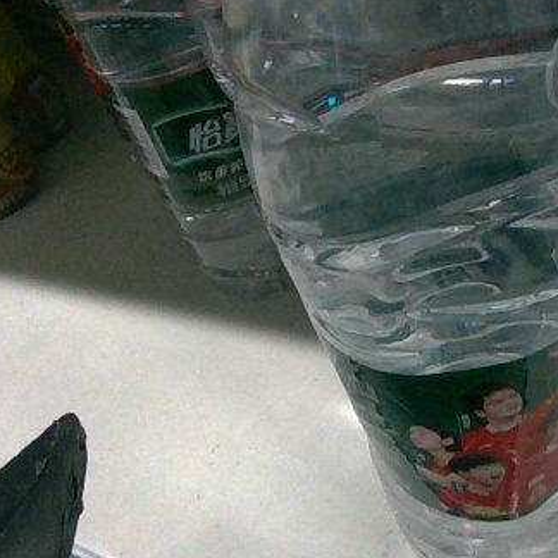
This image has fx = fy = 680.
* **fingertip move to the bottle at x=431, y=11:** right by 0.7 centimetres, up by 5.7 centimetres and forward by 1.3 centimetres
